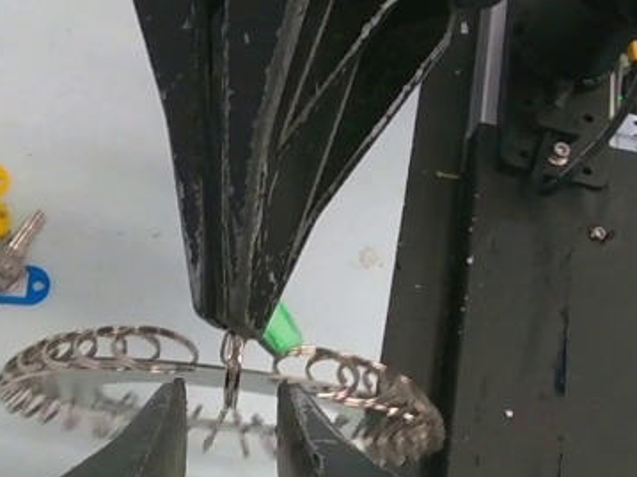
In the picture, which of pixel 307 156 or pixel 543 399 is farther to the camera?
pixel 543 399

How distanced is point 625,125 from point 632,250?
9.5cm

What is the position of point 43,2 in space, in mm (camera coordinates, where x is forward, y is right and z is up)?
(440, -175, 150)

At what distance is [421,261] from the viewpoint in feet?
1.391

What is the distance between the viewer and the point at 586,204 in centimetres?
45.2

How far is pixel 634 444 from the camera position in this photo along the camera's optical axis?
38.6 centimetres

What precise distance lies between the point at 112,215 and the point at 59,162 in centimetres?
4.6

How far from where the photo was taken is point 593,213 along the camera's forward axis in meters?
0.450

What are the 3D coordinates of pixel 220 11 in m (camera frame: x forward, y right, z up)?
(0.116, -0.016, 0.037)

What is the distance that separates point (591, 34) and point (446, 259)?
15.8 centimetres

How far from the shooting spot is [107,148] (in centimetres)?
40.1

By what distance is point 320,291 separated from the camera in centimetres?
39.2

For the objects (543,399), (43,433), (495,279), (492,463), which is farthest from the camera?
(495,279)

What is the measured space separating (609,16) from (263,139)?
37.7 centimetres

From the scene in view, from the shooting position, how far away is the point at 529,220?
0.438m

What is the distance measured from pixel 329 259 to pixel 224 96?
28.7 cm

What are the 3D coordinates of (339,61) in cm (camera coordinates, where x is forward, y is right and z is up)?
(13.2, 0.3, 3.2)

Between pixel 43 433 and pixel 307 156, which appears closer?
pixel 307 156

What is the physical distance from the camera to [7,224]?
362mm

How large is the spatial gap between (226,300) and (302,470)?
0.041 m

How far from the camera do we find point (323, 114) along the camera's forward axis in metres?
0.142

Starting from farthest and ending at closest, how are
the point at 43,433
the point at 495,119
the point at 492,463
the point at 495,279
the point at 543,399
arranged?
1. the point at 495,119
2. the point at 495,279
3. the point at 543,399
4. the point at 492,463
5. the point at 43,433
